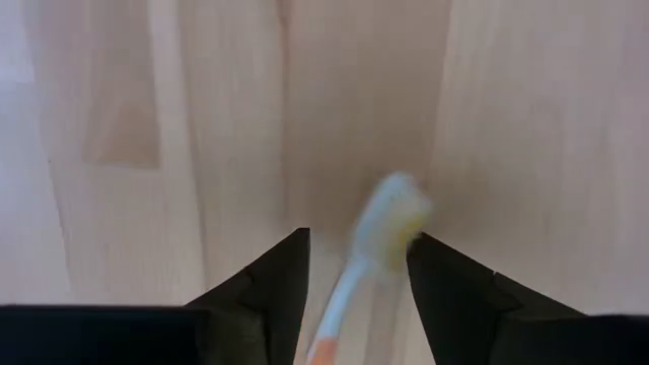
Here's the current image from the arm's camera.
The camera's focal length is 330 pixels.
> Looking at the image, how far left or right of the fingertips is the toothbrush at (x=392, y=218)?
right by 0.5 inches
